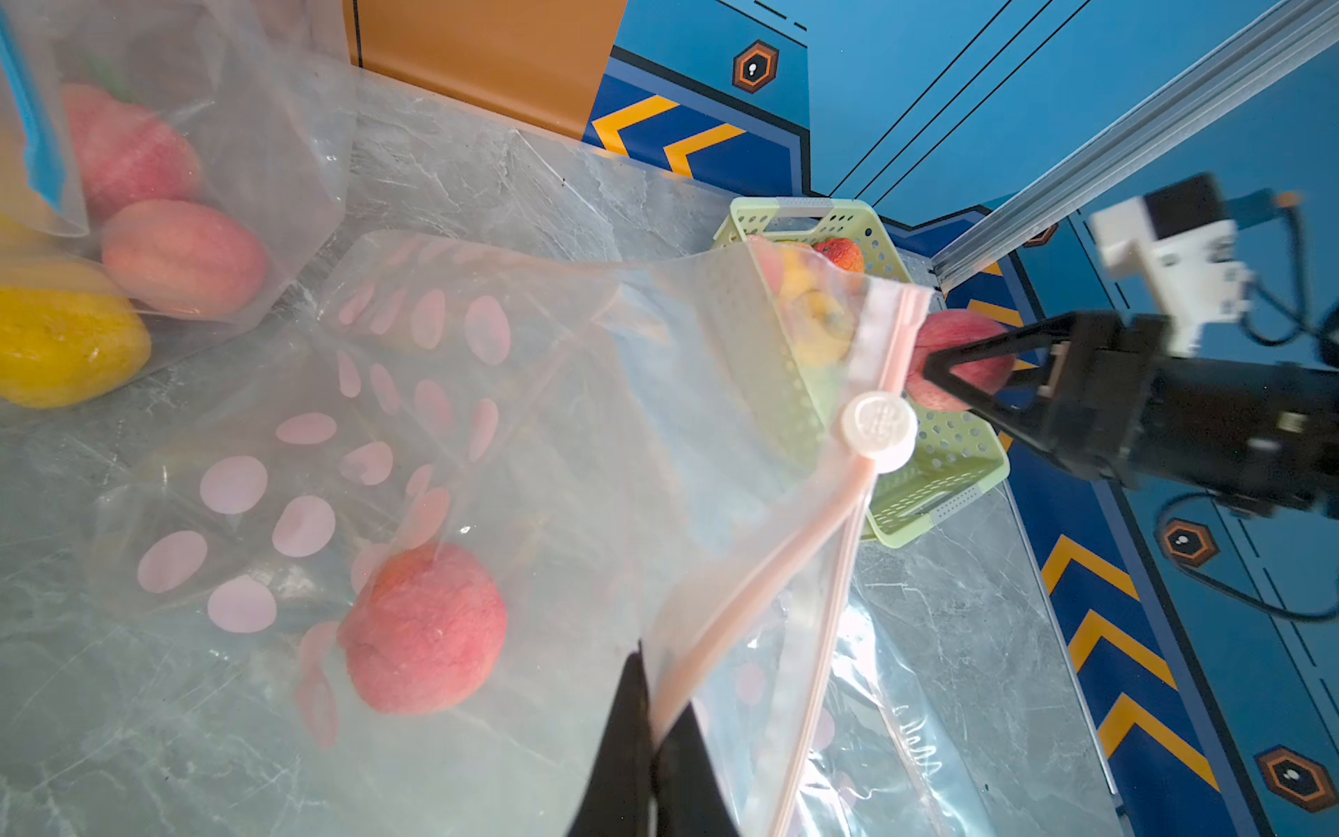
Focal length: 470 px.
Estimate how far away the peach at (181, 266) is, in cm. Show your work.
Physical span ≈ 5.9 cm
Edge pixels: (171, 315), (195, 204)
Span in pixels = √((195 - 171)² + (315 - 204)²) = 114 px
Depth = focal length · physical span / span in pixels = 470 · 5.9 / 114 = 24.3 cm
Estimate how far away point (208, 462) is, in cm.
26.0
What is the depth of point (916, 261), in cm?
71.9
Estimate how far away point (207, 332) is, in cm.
28.1
